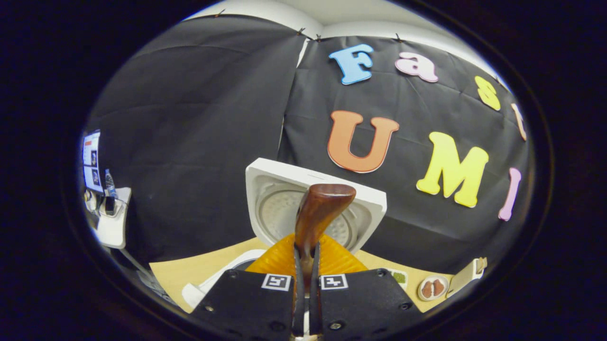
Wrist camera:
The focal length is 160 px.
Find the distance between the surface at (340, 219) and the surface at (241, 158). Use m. Roughly 0.611 metres
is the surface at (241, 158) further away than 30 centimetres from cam Yes
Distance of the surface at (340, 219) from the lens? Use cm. Roughly 22.4 centimetres
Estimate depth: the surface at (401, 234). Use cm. Roughly 54.4 centimetres
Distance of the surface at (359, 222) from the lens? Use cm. Roughly 21.9 centimetres
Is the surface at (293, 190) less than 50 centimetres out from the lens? Yes
